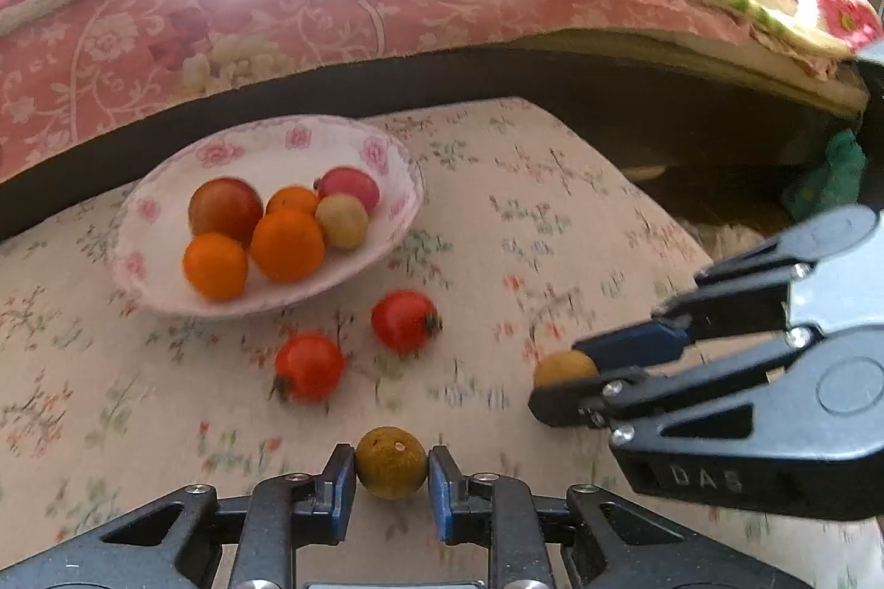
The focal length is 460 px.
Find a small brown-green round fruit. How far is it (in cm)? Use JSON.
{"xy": [391, 469], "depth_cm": 13.9}
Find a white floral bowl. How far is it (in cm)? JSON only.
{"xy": [395, 184], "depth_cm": 24.7}
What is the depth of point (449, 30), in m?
0.30
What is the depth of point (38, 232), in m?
0.28
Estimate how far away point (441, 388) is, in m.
0.20
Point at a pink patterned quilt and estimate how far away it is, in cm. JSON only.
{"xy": [212, 49], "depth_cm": 26.0}
